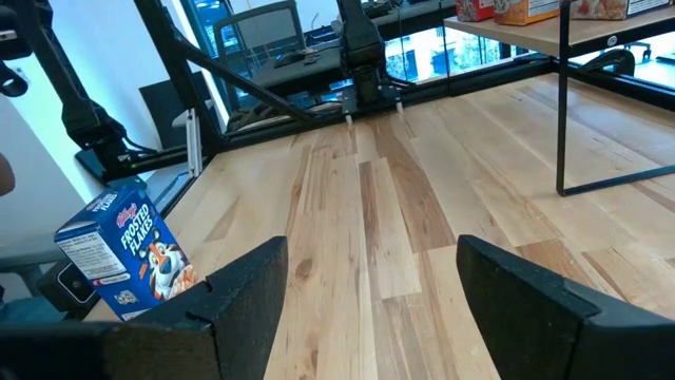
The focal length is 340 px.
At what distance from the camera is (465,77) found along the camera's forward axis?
2.378ft

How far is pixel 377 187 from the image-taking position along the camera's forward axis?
0.459 metres

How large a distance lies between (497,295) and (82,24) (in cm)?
396.5

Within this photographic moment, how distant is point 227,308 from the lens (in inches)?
2.54

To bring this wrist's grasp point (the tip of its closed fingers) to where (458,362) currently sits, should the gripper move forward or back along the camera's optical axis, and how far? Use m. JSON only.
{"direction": "forward", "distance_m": 0.119}

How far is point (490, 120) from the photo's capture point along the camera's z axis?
0.552 meters

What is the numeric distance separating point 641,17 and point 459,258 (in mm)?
328

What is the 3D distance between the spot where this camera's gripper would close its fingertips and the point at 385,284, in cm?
20.8

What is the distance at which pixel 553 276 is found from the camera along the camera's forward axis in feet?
0.248

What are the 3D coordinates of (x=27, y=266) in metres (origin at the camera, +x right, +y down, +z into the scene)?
(-0.643, 0.155, 0.688)

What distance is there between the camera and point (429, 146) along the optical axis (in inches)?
20.79

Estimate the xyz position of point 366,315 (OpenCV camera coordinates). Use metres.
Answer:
(0.018, 0.102, 0.281)

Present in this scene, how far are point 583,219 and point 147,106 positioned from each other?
396.3 centimetres

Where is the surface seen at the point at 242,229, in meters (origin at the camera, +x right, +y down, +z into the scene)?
(-0.135, 0.052, 0.451)

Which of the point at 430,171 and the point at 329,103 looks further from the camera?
the point at 329,103

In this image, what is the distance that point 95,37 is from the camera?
3.062m

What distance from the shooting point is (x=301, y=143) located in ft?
2.252

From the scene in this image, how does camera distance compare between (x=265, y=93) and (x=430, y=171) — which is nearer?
(x=430, y=171)

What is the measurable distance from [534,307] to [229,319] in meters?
0.061

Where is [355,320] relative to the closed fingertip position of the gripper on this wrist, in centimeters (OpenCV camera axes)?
(-0.1, 8.8, 17.0)

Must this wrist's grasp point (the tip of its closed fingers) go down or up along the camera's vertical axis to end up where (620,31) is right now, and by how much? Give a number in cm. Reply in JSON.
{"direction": "up", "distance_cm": 14.7}

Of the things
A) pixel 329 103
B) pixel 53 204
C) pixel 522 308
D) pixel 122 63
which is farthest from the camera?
pixel 122 63

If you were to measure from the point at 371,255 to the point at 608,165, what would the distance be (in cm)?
27.9

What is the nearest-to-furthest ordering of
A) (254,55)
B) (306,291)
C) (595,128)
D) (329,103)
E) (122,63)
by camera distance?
(306,291), (595,128), (329,103), (254,55), (122,63)

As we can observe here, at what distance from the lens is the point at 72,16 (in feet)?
9.409

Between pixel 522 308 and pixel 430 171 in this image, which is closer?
pixel 522 308

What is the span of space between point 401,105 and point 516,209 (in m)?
0.411
